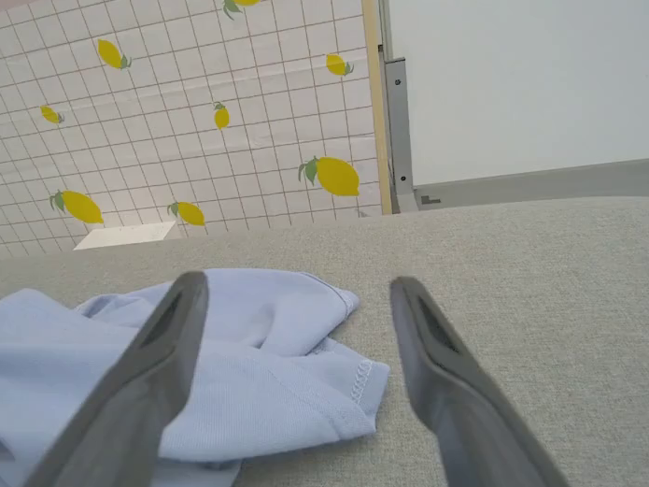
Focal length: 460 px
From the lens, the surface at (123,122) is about 0.902 m away.
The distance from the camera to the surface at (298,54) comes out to 0.817 m.
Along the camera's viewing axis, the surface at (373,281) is 0.349 m out.
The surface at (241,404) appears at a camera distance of 0.210 m.
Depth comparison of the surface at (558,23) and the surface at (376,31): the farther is the surface at (558,23).
